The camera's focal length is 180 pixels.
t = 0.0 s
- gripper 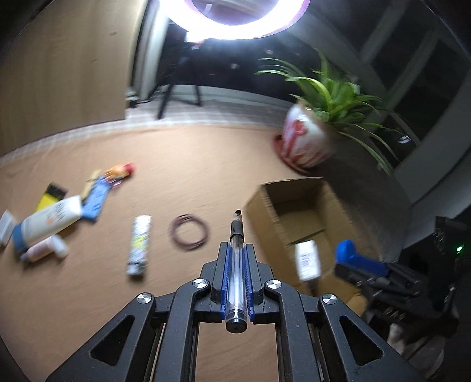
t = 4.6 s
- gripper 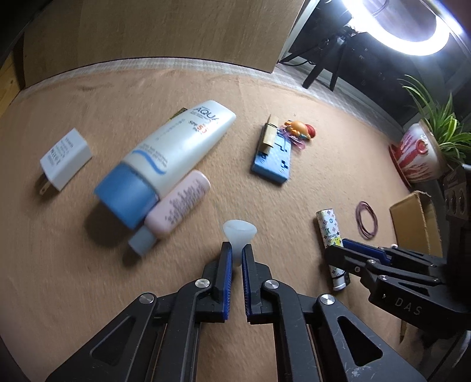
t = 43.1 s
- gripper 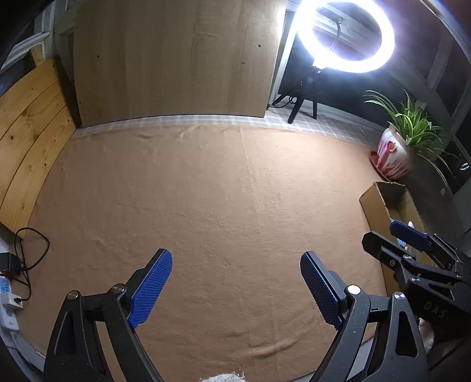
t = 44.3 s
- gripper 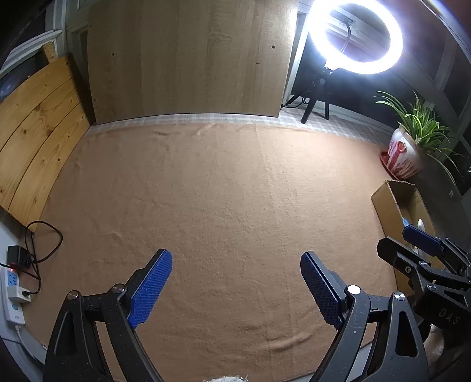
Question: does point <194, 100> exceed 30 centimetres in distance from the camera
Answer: yes

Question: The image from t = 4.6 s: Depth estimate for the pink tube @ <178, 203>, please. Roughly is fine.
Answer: 12 centimetres

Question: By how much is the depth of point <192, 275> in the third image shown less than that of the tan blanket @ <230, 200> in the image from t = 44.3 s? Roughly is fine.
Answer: 7 centimetres

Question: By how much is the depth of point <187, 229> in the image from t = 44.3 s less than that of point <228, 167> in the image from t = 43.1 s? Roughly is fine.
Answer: 8 centimetres

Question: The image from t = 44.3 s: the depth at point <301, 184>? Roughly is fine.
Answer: 34 centimetres

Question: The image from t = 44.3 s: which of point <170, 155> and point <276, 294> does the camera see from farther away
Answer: point <170, 155>

